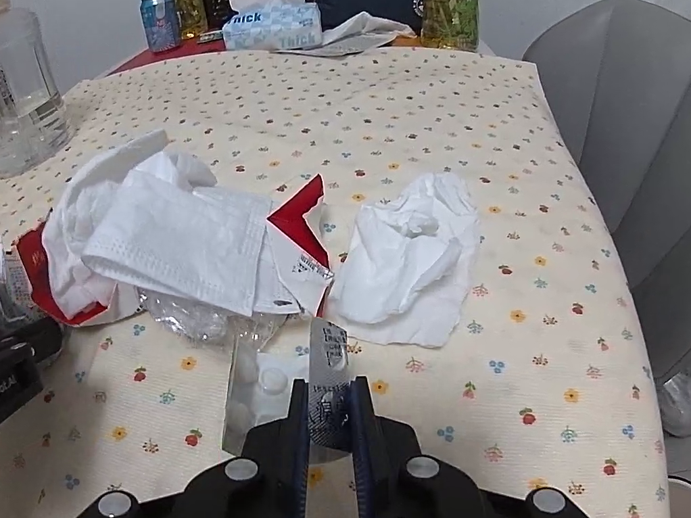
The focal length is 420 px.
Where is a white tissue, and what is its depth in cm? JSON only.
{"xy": [401, 280], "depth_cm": 19.0}
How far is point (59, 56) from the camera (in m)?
0.960
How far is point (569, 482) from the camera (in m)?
0.133
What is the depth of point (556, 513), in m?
0.058
